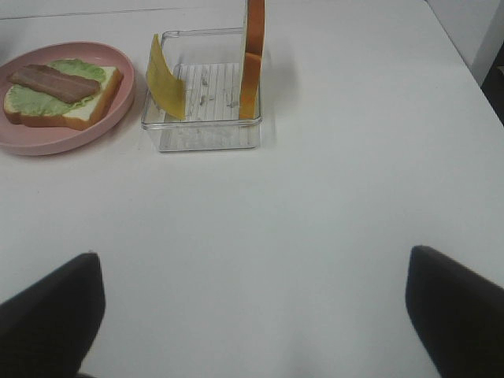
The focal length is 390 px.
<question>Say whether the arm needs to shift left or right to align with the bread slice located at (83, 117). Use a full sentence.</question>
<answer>Measured against the claw, the bread slice located at (83, 117) lies left.</answer>
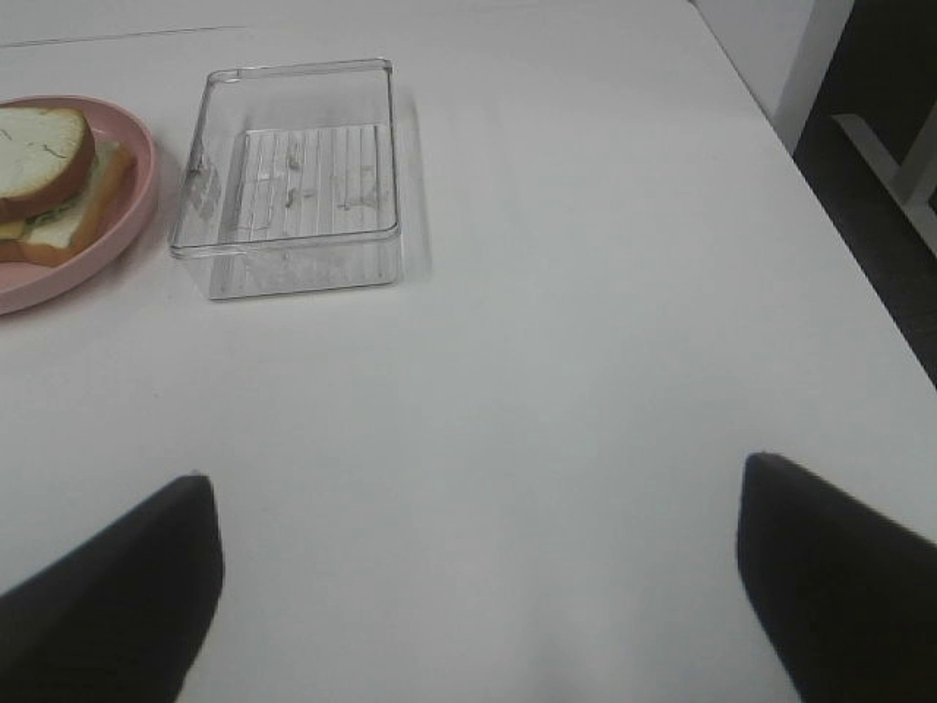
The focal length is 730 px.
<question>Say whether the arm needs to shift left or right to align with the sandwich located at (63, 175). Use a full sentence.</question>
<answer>Measured against the claw, the sandwich located at (63, 175) lies left.</answer>
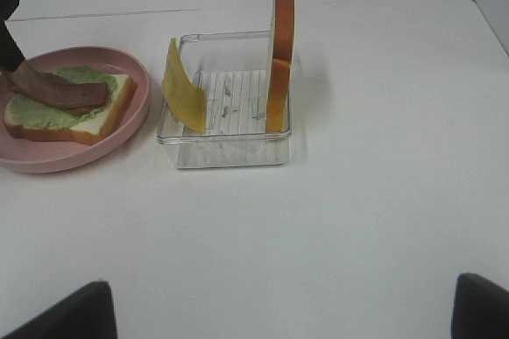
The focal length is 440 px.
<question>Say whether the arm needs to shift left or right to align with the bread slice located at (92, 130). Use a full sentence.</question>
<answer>Measured against the claw, the bread slice located at (92, 130) lies left.</answer>
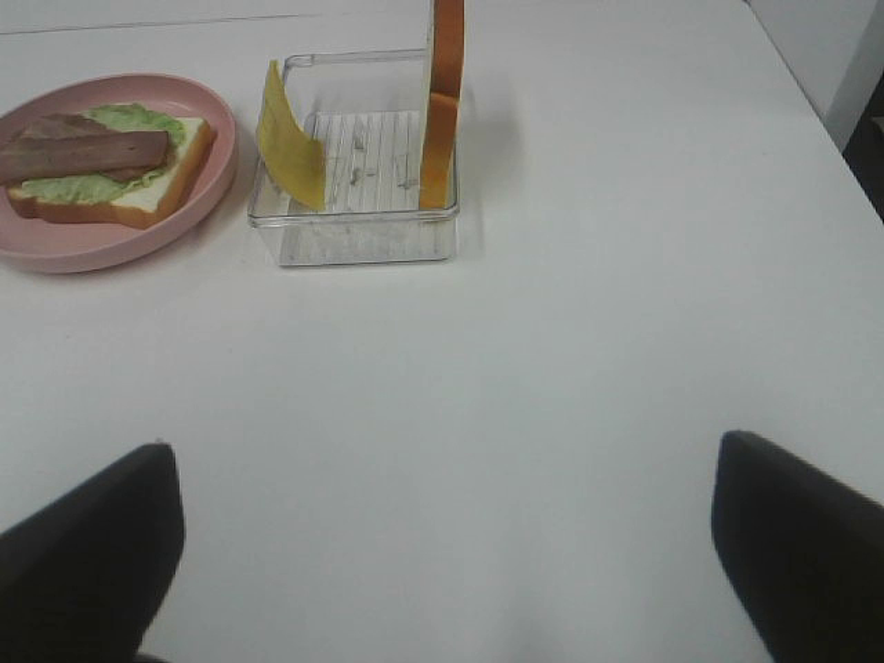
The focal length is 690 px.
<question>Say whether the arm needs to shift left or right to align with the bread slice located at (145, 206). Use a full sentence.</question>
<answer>Measured against the claw, the bread slice located at (145, 206) lies left.</answer>
